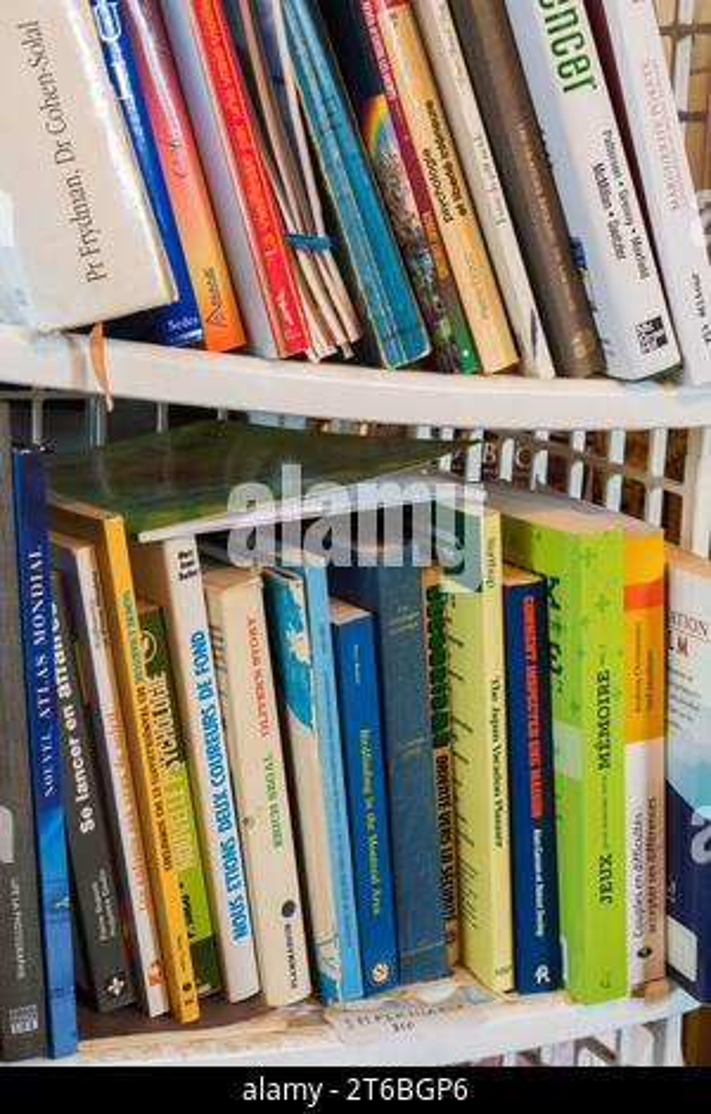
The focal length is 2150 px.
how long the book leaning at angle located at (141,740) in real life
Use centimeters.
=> 23.9
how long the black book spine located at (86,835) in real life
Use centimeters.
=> 20.2
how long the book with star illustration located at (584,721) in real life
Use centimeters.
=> 24.3
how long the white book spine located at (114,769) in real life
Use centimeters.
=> 21.5
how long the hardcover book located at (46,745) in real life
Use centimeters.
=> 26.8
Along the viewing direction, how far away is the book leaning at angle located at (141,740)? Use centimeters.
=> 98.4
